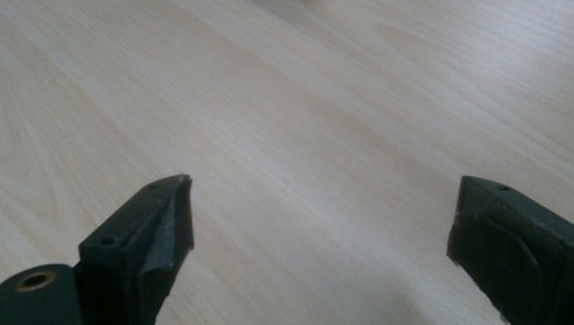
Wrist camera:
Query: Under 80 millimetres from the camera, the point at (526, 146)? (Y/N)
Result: N
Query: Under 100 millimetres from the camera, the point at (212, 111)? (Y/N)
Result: N
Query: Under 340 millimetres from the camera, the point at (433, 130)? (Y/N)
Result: Y
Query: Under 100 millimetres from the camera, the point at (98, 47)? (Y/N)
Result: N
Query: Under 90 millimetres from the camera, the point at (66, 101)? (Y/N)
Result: N
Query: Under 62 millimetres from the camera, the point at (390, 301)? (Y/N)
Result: N
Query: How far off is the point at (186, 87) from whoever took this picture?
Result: Approx. 188 millimetres
